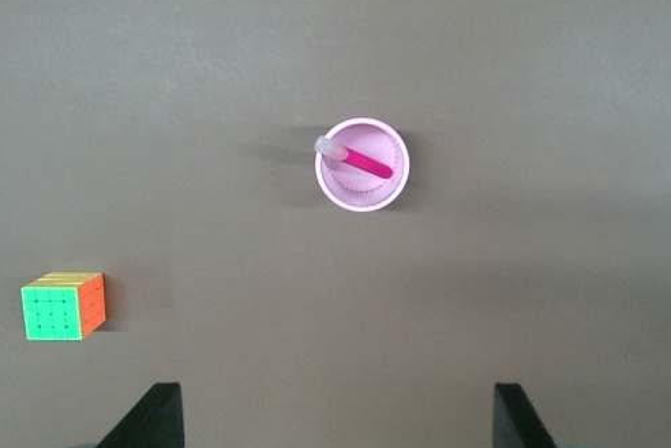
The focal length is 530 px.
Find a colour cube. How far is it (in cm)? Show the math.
Location: (63, 303)
Edge pixels: (64, 272), (64, 339)
Span in pixels = 339 - 272 = 67 px
Real span ≈ 7.5 cm
Distance from the camera = focal length * real span / span in pixels = 530 * 7.5 / 67 = 59.3 cm
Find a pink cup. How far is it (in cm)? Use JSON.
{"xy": [373, 142], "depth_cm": 59.2}
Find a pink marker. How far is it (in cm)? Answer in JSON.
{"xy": [323, 146], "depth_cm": 49.4}
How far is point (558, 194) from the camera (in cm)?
61.6
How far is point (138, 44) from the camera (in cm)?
57.0
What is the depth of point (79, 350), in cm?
63.3
